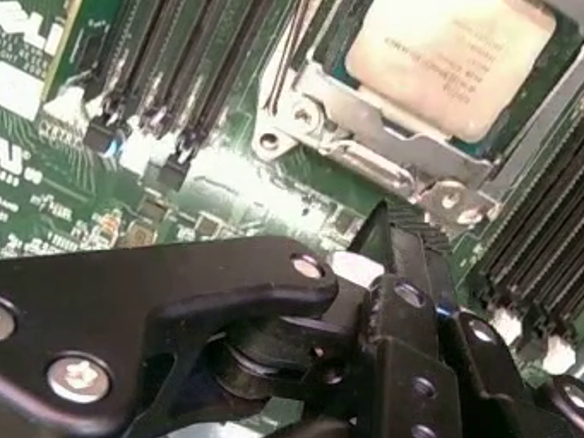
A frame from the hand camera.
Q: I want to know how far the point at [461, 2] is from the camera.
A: 0.170 m
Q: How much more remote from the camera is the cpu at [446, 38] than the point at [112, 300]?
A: 0.087 m
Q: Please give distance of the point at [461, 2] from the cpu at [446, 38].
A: 0.009 m
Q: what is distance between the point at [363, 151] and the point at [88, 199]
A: 0.083 m
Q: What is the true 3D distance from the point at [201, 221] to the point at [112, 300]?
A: 0.122 m
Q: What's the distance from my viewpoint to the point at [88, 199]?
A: 0.208 m
